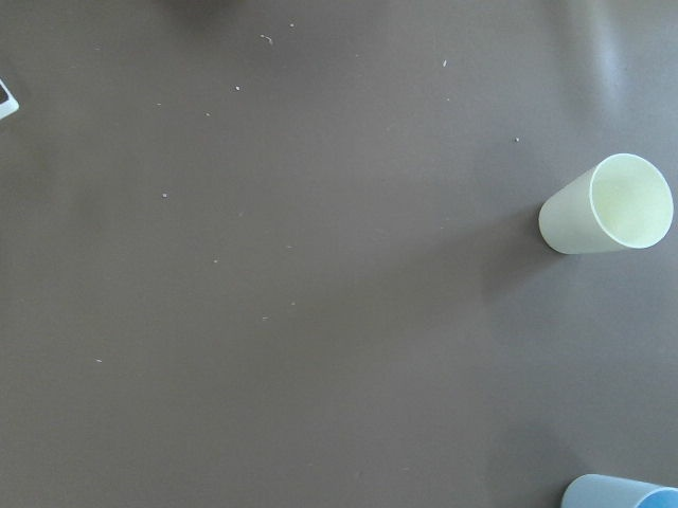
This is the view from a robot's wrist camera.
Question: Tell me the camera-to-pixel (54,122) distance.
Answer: 0.379 meters

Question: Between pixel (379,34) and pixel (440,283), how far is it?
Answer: 0.235 meters

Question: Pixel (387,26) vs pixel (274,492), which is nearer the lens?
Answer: Pixel (274,492)

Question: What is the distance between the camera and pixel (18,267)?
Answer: 0.357 meters

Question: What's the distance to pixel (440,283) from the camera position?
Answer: 0.425 meters

